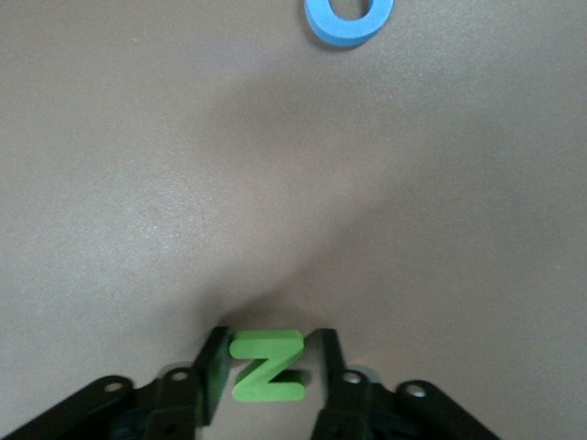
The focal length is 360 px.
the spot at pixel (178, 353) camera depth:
16 centimeters.
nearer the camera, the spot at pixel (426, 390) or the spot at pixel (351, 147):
The spot at pixel (426, 390).
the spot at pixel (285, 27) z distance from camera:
14 centimeters.
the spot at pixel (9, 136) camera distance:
14 centimeters.
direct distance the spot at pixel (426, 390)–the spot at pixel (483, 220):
8 centimeters.
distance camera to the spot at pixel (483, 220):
15 centimeters.
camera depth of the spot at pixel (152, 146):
14 centimeters.
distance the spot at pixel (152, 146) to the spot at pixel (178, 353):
9 centimeters.
